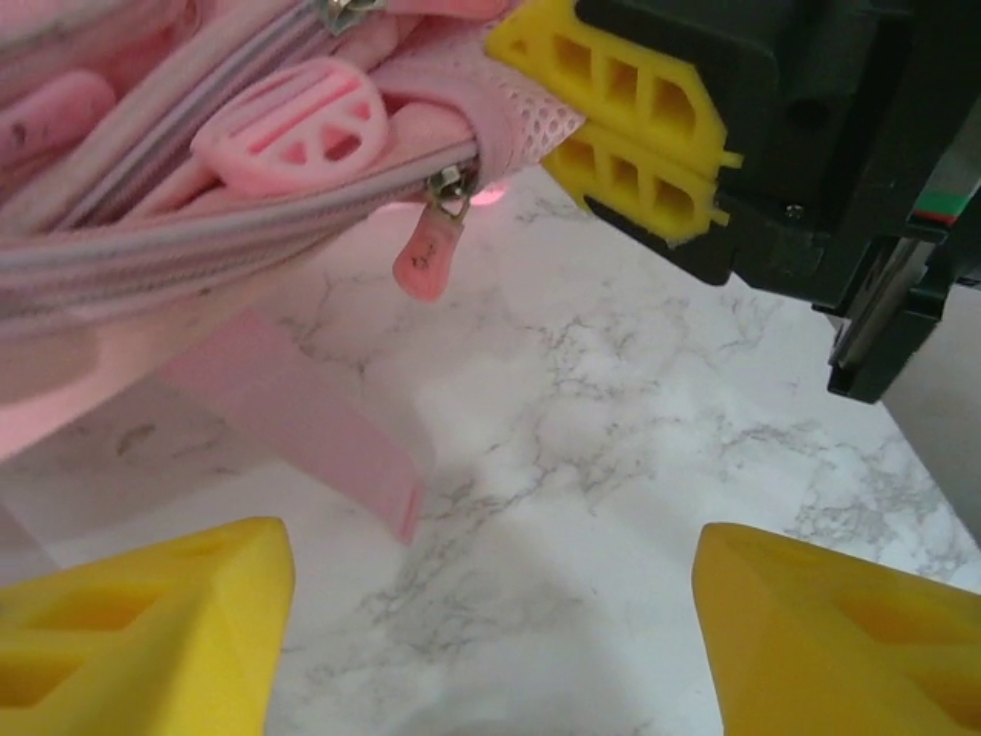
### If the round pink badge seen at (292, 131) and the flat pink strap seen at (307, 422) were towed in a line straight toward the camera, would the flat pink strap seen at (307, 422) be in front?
no

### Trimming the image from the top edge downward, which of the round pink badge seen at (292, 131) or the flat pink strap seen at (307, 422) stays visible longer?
the flat pink strap

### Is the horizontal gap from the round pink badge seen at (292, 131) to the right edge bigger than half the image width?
yes

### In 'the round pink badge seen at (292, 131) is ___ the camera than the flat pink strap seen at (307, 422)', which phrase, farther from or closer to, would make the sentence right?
closer to

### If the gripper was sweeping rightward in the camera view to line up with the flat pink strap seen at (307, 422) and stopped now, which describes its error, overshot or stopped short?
overshot

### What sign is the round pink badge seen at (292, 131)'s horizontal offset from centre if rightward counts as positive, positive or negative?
negative

